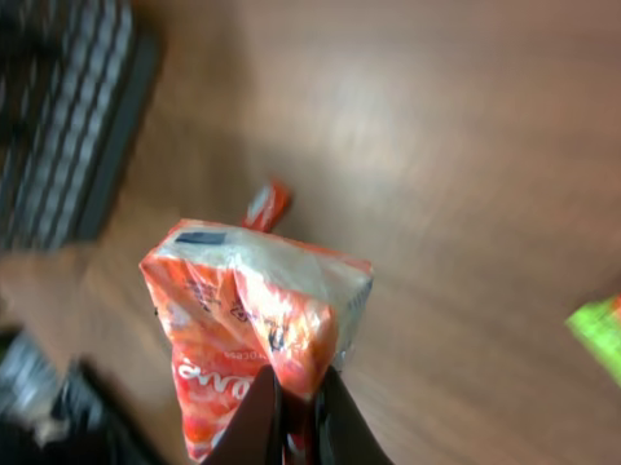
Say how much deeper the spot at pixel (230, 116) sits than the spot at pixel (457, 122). 14.5 centimeters
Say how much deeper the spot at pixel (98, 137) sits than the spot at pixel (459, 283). 24.5 centimeters
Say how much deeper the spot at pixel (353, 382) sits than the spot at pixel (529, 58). 4.4 centimeters
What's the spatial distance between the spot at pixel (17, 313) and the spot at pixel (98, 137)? 40.0 centimeters
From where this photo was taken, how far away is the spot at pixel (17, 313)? 71.6 centimeters
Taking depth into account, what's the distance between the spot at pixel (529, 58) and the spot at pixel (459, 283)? 15.9 centimeters
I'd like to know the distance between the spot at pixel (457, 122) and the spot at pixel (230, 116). 24.5 centimeters
